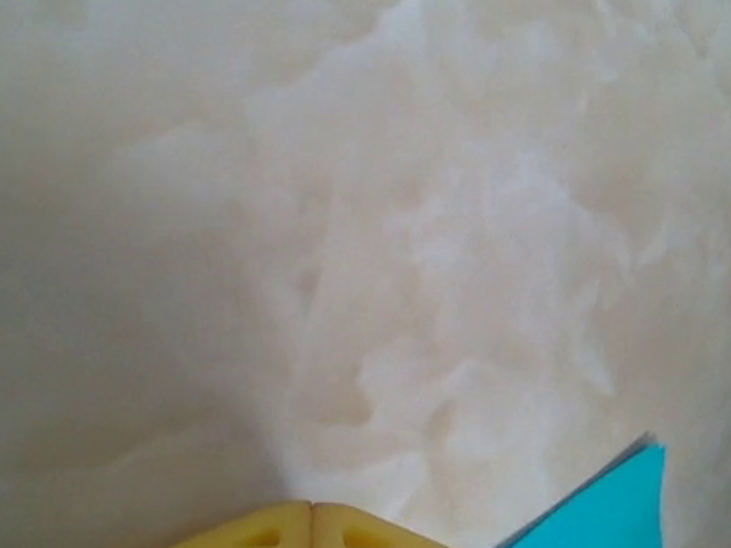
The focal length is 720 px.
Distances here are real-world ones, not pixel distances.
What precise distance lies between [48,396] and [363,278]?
0.047m

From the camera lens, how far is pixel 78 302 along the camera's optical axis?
0.245ft

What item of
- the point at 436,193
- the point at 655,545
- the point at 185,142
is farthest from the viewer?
the point at 655,545

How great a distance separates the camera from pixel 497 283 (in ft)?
0.411

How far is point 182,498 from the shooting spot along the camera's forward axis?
0.276ft

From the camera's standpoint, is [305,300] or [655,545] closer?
[305,300]

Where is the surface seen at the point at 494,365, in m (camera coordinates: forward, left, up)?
(0.125, -0.022, -0.016)

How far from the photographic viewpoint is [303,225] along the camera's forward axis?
96mm

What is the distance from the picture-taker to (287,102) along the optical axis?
3.68 inches

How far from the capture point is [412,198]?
110mm

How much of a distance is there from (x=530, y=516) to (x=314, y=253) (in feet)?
0.232

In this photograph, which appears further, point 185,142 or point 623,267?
point 623,267

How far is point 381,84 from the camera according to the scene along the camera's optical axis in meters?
0.105

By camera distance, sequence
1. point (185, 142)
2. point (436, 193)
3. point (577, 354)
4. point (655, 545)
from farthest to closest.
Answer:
point (655, 545) → point (577, 354) → point (436, 193) → point (185, 142)

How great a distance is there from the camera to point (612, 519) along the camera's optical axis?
0.155 meters

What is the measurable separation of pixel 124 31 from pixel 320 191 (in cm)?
3.3

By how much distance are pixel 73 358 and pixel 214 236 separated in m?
0.022

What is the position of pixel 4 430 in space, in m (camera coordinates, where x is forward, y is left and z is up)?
(0.070, 0.037, -0.016)

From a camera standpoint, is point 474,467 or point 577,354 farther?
point 577,354

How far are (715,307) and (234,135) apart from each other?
0.147m

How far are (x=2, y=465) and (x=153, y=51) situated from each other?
4.8 cm

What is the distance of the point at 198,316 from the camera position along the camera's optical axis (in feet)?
0.279

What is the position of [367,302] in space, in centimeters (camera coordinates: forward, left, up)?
(10.4, 0.0, -0.4)
